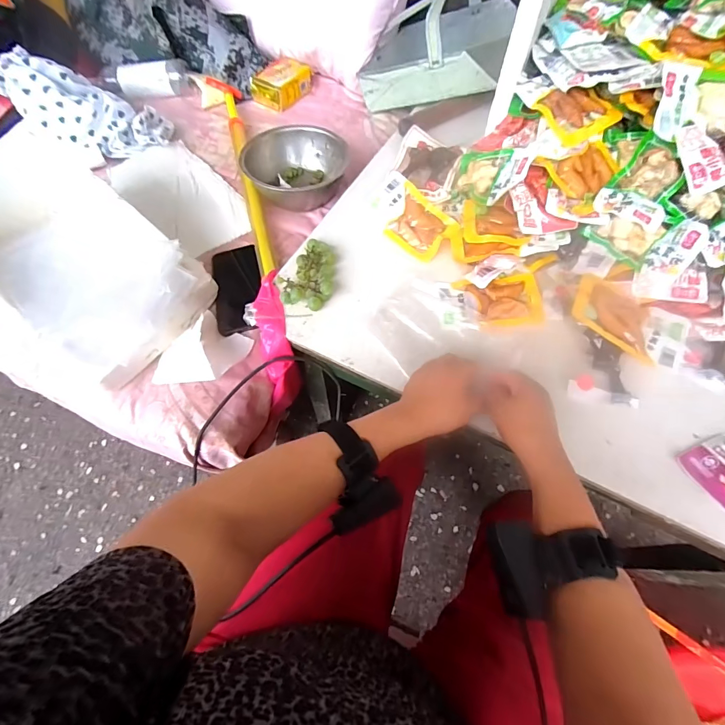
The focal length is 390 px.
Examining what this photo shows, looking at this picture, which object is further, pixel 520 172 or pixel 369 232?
pixel 369 232

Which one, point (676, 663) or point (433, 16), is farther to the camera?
point (676, 663)

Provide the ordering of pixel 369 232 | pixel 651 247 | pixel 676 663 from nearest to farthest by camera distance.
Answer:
pixel 651 247 < pixel 369 232 < pixel 676 663

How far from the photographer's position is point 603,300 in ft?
1.546

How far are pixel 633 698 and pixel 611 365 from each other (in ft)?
1.084

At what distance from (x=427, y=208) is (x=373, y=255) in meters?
0.110

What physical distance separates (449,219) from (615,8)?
33.9 cm

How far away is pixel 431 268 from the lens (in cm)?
55.6

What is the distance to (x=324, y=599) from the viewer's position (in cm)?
39.8

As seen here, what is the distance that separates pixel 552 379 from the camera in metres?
0.475

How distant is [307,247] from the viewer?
568 mm

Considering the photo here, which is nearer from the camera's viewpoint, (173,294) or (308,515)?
(308,515)

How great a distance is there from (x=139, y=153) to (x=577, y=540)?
3.064 ft

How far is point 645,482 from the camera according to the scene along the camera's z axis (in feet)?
1.371

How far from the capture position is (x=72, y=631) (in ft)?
0.569

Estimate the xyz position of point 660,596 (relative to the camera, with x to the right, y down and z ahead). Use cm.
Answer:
(59.2, 46.6, 77.2)

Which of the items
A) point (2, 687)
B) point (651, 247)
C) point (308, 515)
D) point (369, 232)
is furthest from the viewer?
point (369, 232)

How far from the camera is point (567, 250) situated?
0.516m

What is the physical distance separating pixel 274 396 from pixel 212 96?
0.700 meters

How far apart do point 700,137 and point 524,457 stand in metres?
0.447

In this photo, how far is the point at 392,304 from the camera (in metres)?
0.527

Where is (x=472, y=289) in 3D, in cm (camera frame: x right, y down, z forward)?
(15.1, -10.1, 53.2)

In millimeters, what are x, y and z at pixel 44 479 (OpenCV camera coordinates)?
(-727, 267, 888)
